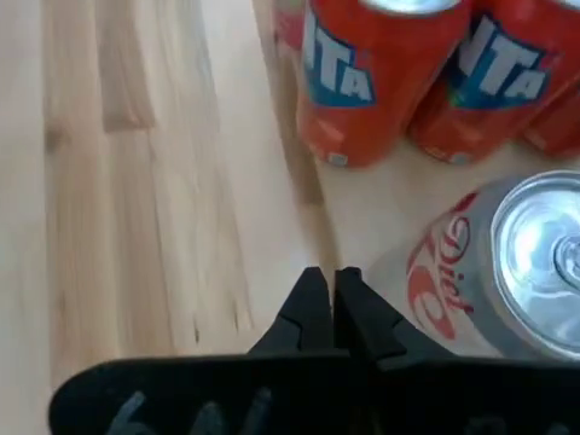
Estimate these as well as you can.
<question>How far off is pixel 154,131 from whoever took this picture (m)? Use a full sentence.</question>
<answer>From where the picture was taken, pixel 154,131 is about 0.299 meters away.</answer>
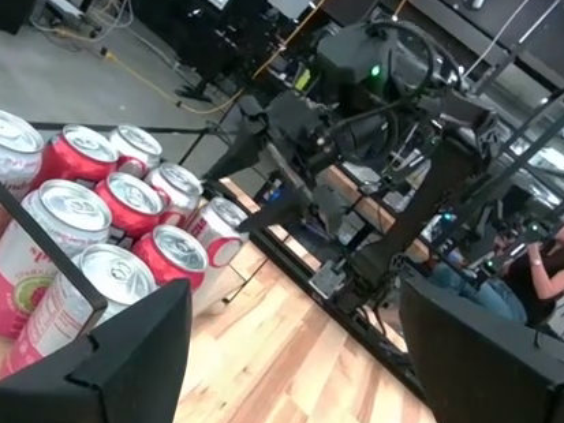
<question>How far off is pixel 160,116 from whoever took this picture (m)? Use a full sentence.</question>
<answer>From where the picture was taken, pixel 160,116 is about 3.525 meters away.</answer>
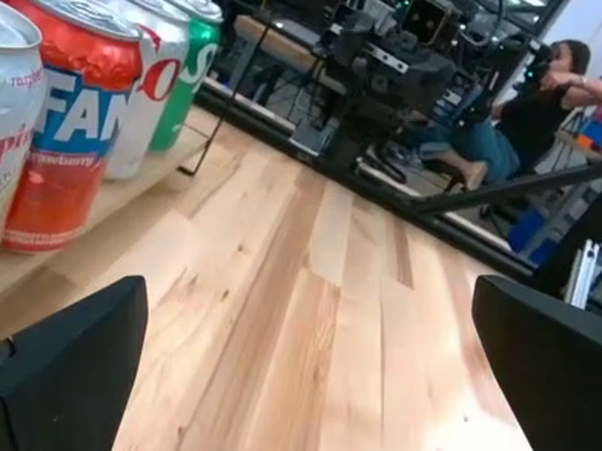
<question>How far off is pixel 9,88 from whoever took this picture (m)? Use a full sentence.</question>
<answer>From where the picture was taken, pixel 9,88 is about 0.153 meters away.</answer>
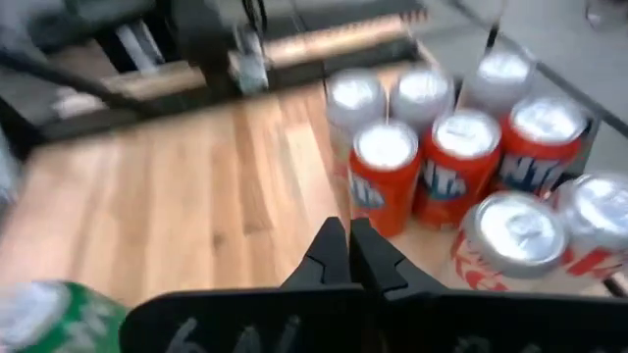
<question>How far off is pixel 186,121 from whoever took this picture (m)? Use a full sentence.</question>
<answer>From where the picture was taken, pixel 186,121 is about 0.589 meters away.</answer>
